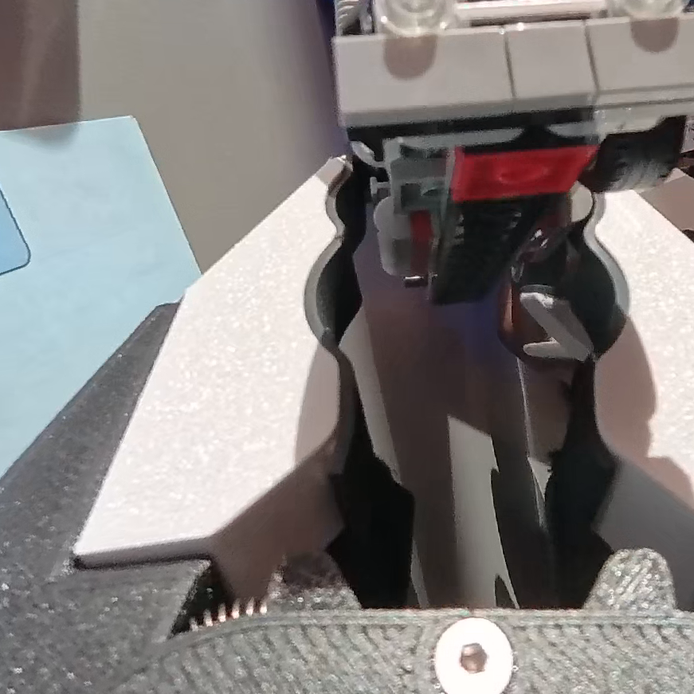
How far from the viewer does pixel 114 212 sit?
0.427 ft

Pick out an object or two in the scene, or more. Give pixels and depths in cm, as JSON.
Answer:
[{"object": "small lego truck", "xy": [534, 60], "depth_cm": 5.6}]

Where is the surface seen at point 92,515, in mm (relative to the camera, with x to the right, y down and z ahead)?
(-24, 15, 76)

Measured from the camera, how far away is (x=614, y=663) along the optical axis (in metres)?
0.052

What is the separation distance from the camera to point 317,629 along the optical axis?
0.059m

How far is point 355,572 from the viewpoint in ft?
0.585

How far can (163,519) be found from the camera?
0.074 metres

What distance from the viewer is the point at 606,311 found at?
92 mm

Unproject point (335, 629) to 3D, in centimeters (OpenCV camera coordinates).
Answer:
(0.0, 2.2, 5.9)

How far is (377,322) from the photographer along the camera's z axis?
0.215 m

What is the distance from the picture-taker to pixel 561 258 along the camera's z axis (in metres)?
0.138
